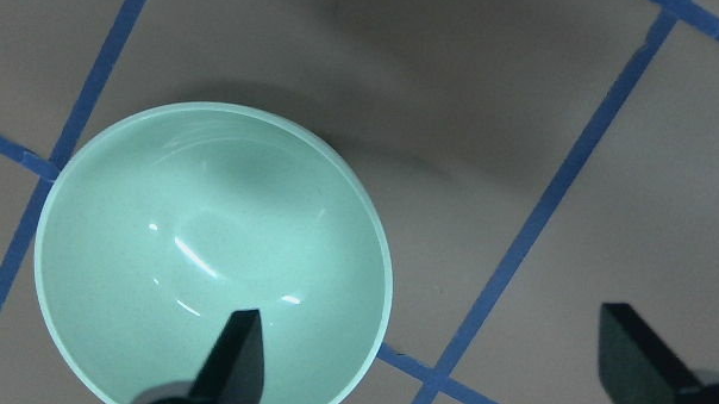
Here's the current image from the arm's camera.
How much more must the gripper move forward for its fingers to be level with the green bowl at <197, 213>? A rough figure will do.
Looks like 0.12 m.
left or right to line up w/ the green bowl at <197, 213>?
It's left for the green bowl at <197, 213>.
